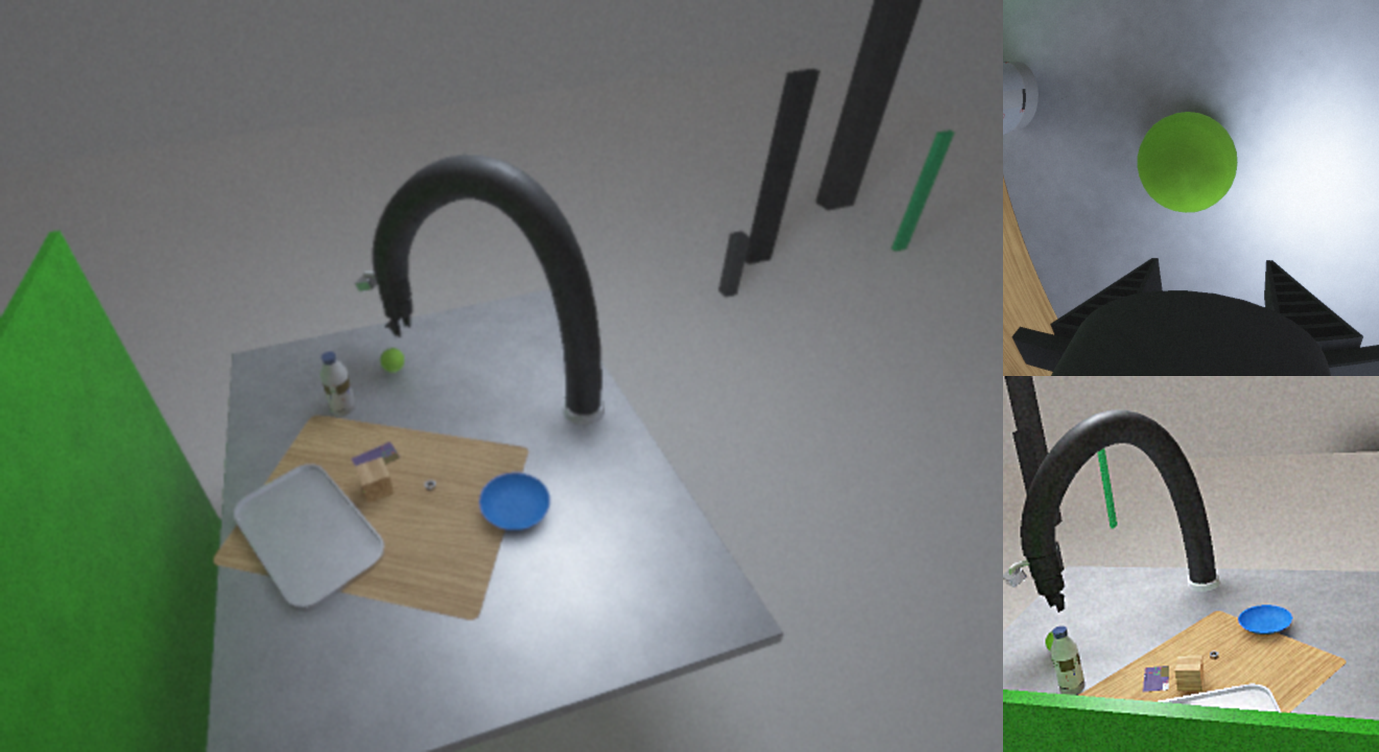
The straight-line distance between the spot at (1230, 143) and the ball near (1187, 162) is 3cm.
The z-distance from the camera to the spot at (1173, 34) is 18cm.
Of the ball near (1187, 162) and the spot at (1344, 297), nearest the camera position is the ball near (1187, 162).
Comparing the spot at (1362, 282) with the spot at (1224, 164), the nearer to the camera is the spot at (1224, 164).
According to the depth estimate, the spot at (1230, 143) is 16cm from the camera.
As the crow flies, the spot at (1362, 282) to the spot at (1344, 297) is 2cm.
